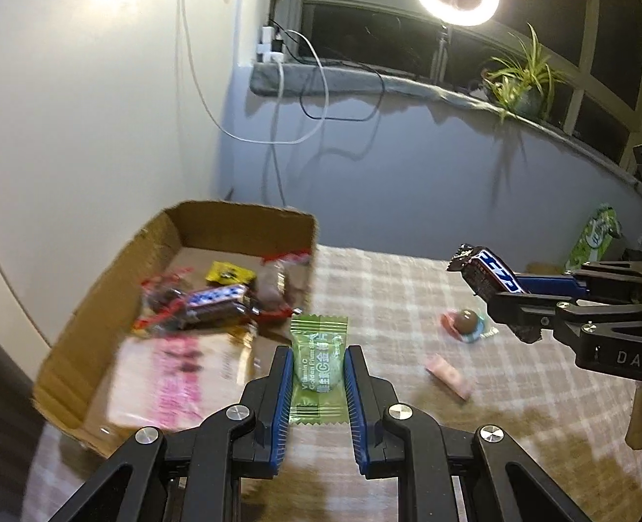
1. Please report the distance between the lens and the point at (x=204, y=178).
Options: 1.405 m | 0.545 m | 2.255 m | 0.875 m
0.545 m
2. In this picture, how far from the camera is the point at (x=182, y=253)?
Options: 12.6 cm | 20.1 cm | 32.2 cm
32.2 cm
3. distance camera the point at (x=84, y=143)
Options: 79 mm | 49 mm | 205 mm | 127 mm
205 mm
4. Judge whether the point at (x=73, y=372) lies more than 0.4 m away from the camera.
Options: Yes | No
No
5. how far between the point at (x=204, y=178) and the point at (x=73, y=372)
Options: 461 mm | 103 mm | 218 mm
461 mm
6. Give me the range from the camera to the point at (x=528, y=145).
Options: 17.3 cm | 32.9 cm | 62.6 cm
62.6 cm
